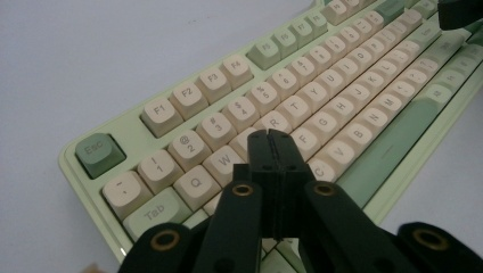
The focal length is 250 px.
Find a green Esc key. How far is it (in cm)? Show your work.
Pixel: (99, 154)
Endpoints: (87, 136), (109, 169)
Size in pixels = √((109 − 87)² + (169 − 136)²) = 40 px
Actual size ≈ 1.9 cm
Distance = focal length × actual size / size in pixels = 250 × 1.9 / 40 = 11.9 cm
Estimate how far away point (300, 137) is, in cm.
14.3
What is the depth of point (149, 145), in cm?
13.7
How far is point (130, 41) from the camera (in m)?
0.23
